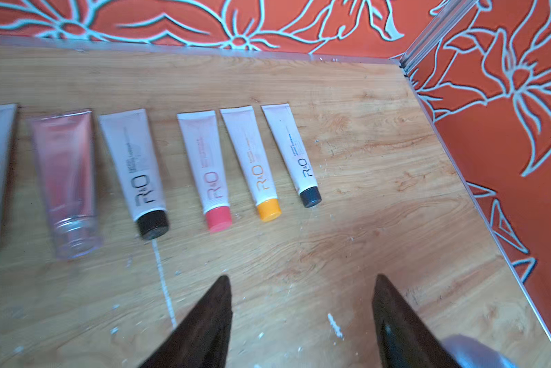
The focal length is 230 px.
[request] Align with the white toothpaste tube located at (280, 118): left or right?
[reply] Left.
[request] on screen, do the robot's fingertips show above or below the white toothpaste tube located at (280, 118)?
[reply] Below.
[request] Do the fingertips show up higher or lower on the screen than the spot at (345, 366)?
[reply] Higher.
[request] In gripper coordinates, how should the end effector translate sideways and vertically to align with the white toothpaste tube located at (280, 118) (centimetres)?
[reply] 3.0cm to the left / 2.9cm down.
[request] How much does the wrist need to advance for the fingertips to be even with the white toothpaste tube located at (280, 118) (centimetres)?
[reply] 30.0cm.
